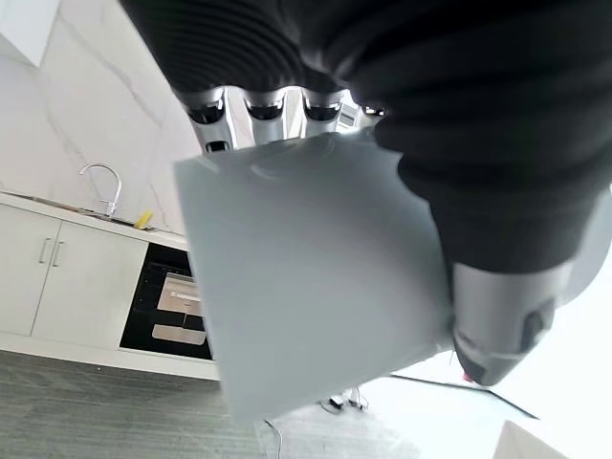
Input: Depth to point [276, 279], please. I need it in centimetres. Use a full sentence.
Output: From where the picture was taken, point [276, 279] is about 8.0 centimetres away.
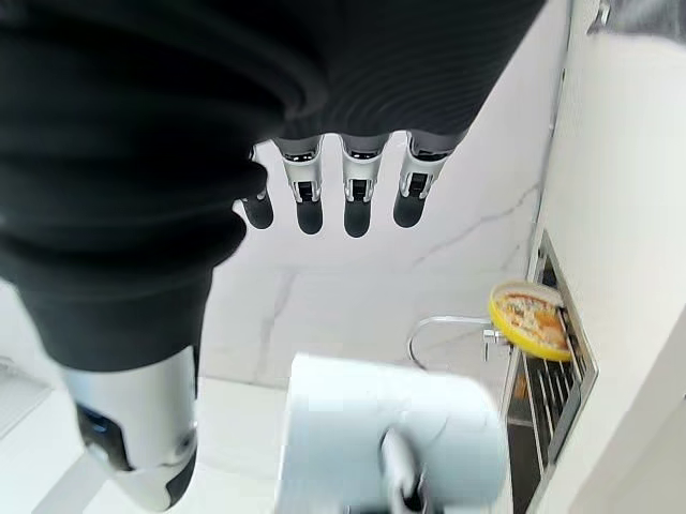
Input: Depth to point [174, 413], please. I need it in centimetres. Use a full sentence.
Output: From where the picture was taken, point [174, 413] is about 6.9 centimetres away.
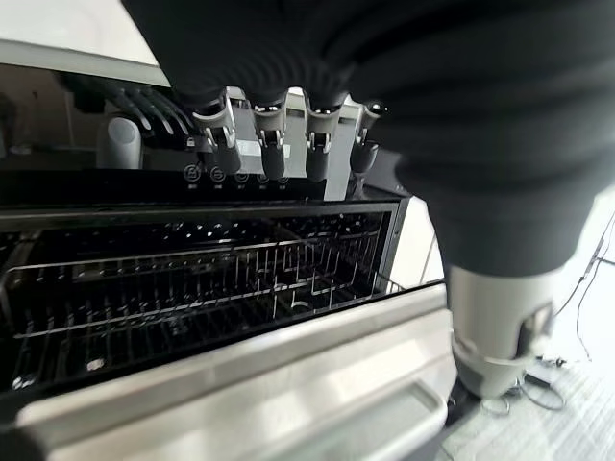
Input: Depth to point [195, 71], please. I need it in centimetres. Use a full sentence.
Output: From where the picture was taken, point [195, 71] is about 7.5 centimetres away.
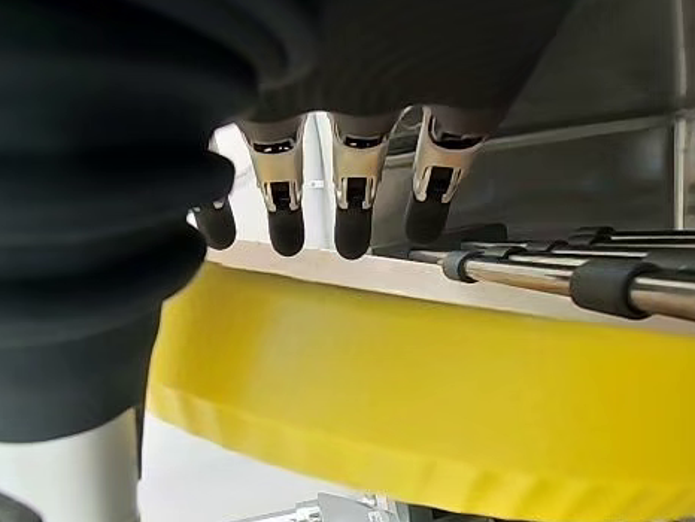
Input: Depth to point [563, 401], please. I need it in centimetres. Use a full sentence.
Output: From where the picture was taken, point [563, 401] is about 10.3 centimetres away.
